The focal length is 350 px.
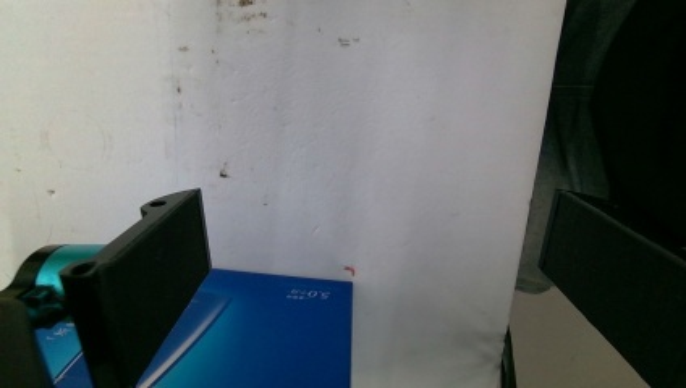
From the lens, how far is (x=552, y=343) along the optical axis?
3.524 ft

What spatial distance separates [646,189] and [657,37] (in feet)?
0.406

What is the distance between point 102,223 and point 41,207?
5.6cm

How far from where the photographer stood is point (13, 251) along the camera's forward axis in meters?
0.317

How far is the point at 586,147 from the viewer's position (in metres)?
0.352

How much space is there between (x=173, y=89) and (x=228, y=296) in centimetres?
17.1

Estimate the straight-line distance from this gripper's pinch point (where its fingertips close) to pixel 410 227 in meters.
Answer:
0.193

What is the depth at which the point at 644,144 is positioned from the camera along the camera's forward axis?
0.955 feet

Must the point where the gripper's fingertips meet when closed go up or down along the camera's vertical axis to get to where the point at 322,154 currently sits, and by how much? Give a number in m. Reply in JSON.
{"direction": "up", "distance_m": 0.040}

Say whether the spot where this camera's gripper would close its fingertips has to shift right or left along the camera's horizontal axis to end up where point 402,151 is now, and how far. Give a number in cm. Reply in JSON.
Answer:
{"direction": "right", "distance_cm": 3.8}

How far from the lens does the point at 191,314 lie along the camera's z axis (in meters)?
0.241

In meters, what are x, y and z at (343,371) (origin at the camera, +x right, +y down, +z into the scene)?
(0.000, 0.102, 0.201)

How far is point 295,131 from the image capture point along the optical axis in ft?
0.937

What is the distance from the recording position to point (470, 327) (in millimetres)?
317

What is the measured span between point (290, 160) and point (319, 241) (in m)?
0.074

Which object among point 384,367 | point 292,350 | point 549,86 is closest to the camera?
point 292,350

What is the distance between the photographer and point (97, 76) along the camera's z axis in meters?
0.282

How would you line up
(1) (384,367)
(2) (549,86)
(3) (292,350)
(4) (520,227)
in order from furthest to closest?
(1) (384,367)
(4) (520,227)
(2) (549,86)
(3) (292,350)

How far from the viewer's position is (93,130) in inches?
11.46

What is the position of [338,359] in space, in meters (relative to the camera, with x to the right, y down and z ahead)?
(-0.003, 0.099, 0.210)

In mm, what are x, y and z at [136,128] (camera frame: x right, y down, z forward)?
(-171, -55, 289)

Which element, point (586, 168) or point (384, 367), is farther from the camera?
point (586, 168)

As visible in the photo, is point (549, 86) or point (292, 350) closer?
point (292, 350)

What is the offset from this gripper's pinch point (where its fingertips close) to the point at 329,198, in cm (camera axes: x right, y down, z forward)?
(-2.1, -0.4, 18.3)

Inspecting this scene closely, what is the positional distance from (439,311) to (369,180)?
0.135 meters

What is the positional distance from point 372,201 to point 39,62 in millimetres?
293
